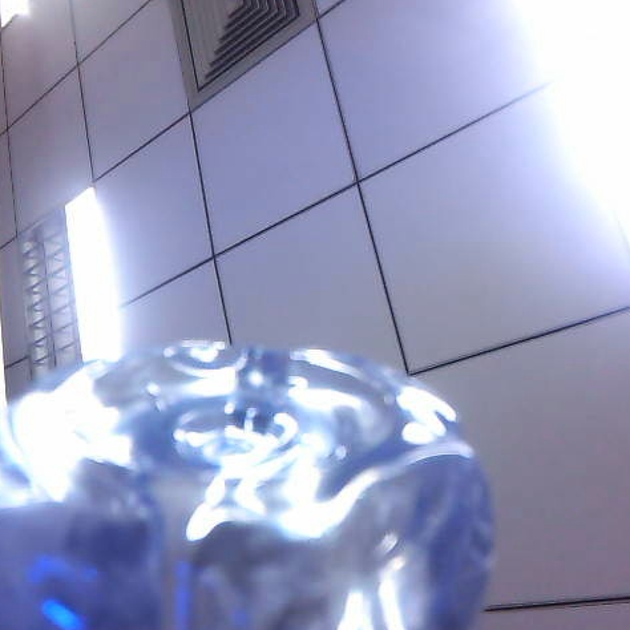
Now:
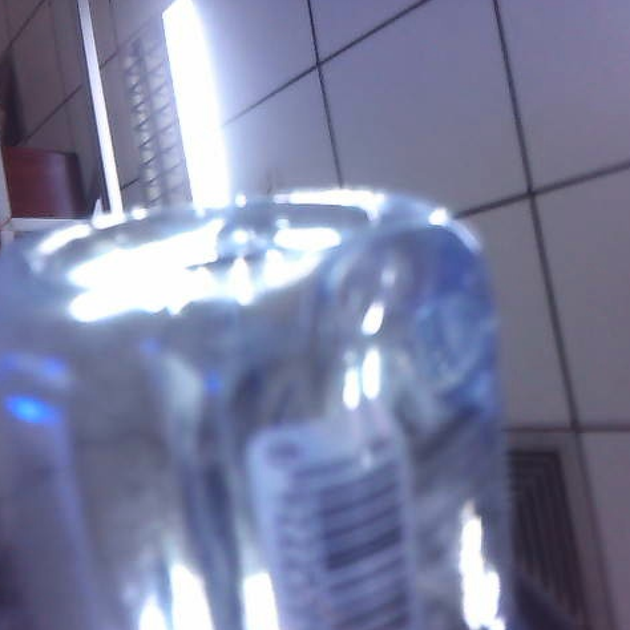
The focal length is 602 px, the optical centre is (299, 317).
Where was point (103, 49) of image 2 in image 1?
[1, 234]
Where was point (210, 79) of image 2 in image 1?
[109, 264]
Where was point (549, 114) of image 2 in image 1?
[417, 306]
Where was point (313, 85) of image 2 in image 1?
[208, 274]
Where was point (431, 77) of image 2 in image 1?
[315, 271]
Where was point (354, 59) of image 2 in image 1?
[246, 253]
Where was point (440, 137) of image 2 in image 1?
[326, 322]
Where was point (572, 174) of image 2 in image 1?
[442, 357]
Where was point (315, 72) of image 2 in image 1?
[211, 263]
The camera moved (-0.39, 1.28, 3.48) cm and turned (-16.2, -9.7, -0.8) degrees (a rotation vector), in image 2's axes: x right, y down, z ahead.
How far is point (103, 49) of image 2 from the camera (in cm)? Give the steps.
Same point in image 1: (1, 234)
Lens distortion: small
Corrected for the turn = (1, 234) rotated by (16.2, 9.7, 0.8) degrees = (104, 57)
Disparity in y = 57 - 49 = 8 px, too small to triangulate
Estimated depth ~ 248.4 cm
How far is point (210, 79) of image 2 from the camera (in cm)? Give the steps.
Same point in image 1: (109, 264)
Lens distortion: small
Corrected for the turn = (109, 264) rotated by (16.2, 9.7, 0.8) degrees = (210, 86)
Disparity in y = 86 - 79 = 7 px, too small to triangulate
Estimated depth ~ 203.0 cm
